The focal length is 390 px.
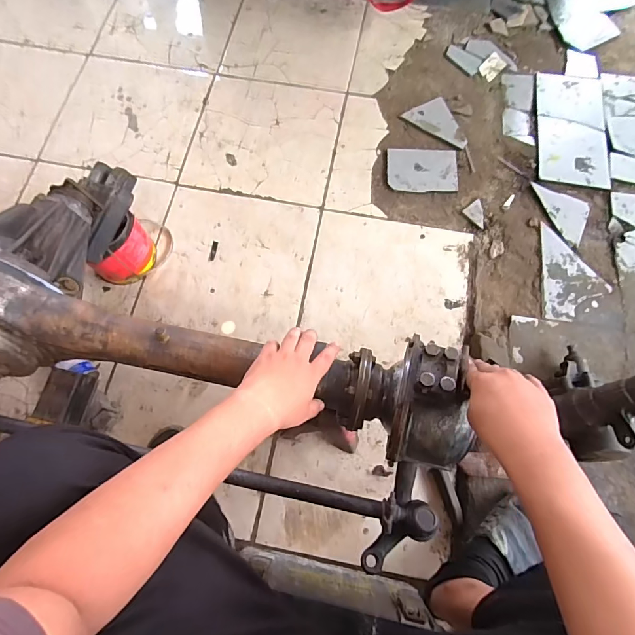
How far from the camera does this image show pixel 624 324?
0.903 metres

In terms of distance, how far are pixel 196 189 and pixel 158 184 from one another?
0.099 meters

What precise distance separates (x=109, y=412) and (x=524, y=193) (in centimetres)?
111.8

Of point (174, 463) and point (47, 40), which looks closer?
point (174, 463)

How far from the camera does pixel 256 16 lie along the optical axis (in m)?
1.134

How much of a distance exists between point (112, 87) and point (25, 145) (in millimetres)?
278

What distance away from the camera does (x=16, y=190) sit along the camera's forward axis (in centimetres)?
101.1

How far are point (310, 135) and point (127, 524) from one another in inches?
39.61

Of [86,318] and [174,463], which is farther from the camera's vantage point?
[86,318]

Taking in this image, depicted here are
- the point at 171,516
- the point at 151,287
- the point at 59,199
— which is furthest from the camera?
the point at 151,287

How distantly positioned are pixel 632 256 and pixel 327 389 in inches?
34.78

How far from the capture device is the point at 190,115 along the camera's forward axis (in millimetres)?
1070

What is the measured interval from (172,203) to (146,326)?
543 mm

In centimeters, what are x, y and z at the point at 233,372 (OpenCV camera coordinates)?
(-12.3, 8.0, 57.2)

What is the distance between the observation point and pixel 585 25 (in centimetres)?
110.4

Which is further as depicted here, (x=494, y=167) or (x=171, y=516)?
(x=494, y=167)

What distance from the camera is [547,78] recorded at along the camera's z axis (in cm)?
108.2

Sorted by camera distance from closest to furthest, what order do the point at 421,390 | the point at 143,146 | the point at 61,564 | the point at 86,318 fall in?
the point at 61,564
the point at 421,390
the point at 86,318
the point at 143,146

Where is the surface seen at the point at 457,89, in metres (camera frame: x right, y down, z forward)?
(0.392, -0.638, 1.090)

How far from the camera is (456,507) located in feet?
2.562

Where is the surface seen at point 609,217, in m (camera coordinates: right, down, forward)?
(0.737, -0.254, 0.986)

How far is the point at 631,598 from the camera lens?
29.6 centimetres

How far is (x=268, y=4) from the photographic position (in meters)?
1.142
